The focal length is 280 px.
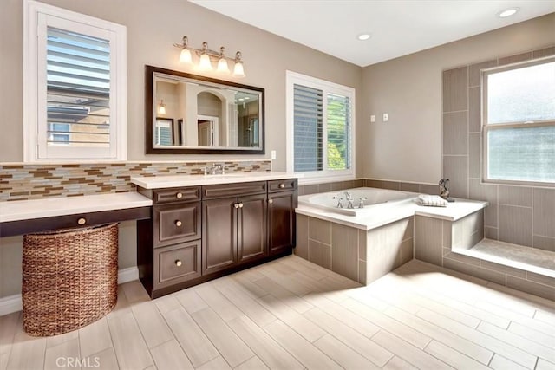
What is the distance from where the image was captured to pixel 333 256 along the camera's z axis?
258 centimetres

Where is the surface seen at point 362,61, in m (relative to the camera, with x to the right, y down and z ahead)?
(1.27, -1.86, 4.16)

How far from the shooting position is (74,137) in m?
2.07

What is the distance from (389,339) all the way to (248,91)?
2.58m

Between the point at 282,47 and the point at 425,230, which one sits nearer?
the point at 425,230

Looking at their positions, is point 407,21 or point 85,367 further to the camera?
point 407,21

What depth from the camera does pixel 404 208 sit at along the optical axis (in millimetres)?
2922

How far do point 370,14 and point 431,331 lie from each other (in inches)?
112

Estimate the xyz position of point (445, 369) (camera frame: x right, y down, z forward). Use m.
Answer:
(0.85, 0.94, 1.41)

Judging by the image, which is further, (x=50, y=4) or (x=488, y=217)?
(x=488, y=217)

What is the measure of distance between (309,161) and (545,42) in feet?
8.93

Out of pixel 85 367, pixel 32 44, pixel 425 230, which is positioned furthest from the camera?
pixel 425 230

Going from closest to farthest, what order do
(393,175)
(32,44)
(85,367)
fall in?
(85,367)
(32,44)
(393,175)

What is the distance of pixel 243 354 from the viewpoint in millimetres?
1525

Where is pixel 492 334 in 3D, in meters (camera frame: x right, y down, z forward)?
(1.30, 0.91, 1.68)

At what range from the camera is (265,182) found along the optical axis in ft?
8.73

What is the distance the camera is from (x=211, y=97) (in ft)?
9.08

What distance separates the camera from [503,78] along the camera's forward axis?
10.2 ft

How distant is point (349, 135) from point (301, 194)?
139 centimetres

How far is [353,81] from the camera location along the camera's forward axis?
4305 mm

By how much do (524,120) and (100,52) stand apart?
413 cm

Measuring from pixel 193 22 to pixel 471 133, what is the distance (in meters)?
3.32

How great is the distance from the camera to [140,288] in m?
2.26
